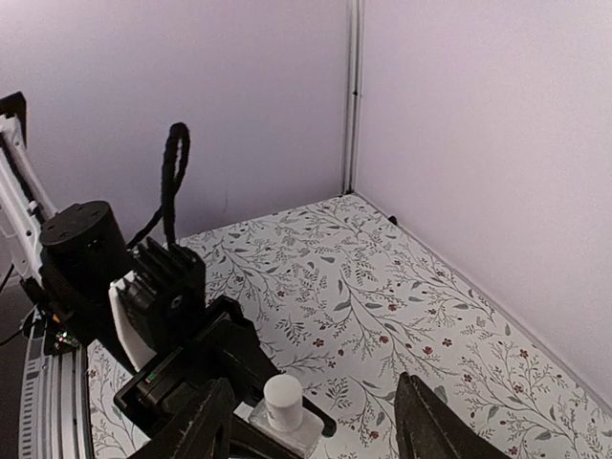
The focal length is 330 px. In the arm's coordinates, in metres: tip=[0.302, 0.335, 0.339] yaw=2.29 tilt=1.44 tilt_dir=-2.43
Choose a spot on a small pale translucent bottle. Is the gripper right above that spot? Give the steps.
Small pale translucent bottle: pixel (281, 416)
Spot straight below the gripper: (310, 455)
Error right in the image: about -0.012 m
Error up in the image: about 0.008 m
Image right, in the arm's axes = (cos(yaw), sin(yaw)) = (cos(2.29), sin(2.29)) = (-0.659, 0.752)
Image up, in the arm's axes = (-sin(yaw), cos(yaw)) = (-0.752, -0.659)
Move = error right * image right + error up * image up = -0.012 * (-0.659, 0.752) + 0.008 * (-0.752, -0.659) = (0.002, -0.014) m
New position = tip + move = (0.302, 0.335) + (0.002, -0.014) = (0.304, 0.321) m
Length of the move = sqrt(0.002^2 + (-0.014)^2) = 0.014 m
Lined up (within 0.02 m)? 0.014 < 0.02, so yes
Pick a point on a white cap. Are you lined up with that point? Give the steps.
White cap: pixel (281, 389)
Spot straight below the gripper: (310, 455)
Error right in the image: about -0.012 m
Error up in the image: about 0.014 m
Image right, in the arm's axes = (cos(yaw), sin(yaw)) = (cos(2.29), sin(2.29)) = (-0.659, 0.752)
Image up, in the arm's axes = (-sin(yaw), cos(yaw)) = (-0.752, -0.659)
Move = error right * image right + error up * image up = -0.012 * (-0.659, 0.752) + 0.014 * (-0.752, -0.659) = (-0.003, -0.018) m
New position = tip + move = (0.302, 0.335) + (-0.003, -0.018) = (0.299, 0.317) m
Length of the move = sqrt((-0.003)^2 + (-0.018)^2) = 0.018 m
Lined up (within 0.02 m)? 0.018 < 0.02, so yes
